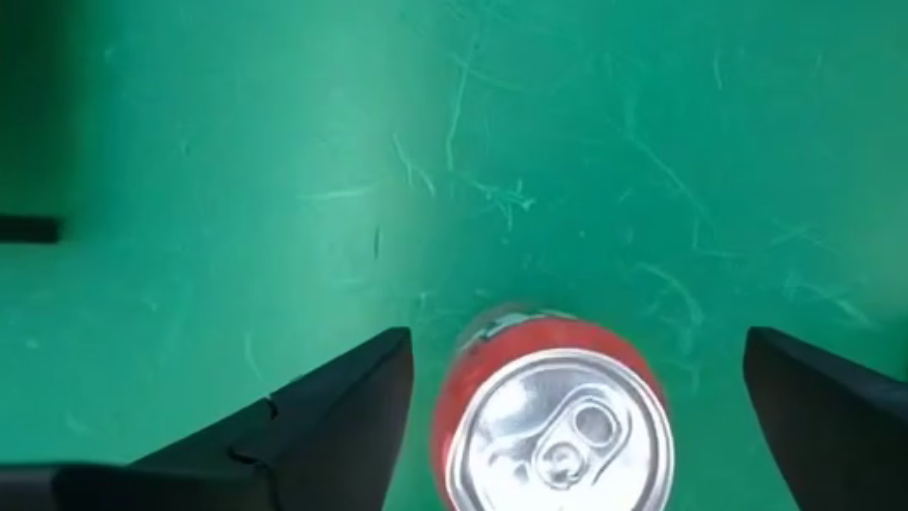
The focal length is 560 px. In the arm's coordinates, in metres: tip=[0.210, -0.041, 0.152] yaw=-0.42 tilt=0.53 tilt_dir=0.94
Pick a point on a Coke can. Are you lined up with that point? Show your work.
Coke can: pixel (551, 432)
Where the gripper would land: (551, 352)
Gap right in the image ≈ 0.000 m
Gap up in the image ≈ -0.020 m
Image right, in the arm's axes = (cos(yaw), sin(yaw)) = (cos(-0.42), sin(-0.42)) = (0.913, -0.408)
Image up, in the arm's axes = (-sin(yaw), cos(yaw)) = (0.408, 0.913)
Move = gap right × image right + gap up × image up = 0.000 × (0.913, -0.408) + (-0.020) × (0.408, 0.913) = (-0.008, -0.018) m
Target = tip + move = (0.210, -0.041) + (-0.008, -0.018) = (0.202, -0.059) m
Distance to move = √((-0.008)² + (-0.018)²) = 0.01970 m
Lined up (within 0.02 m)? 0.01970 < 0.02, so yes
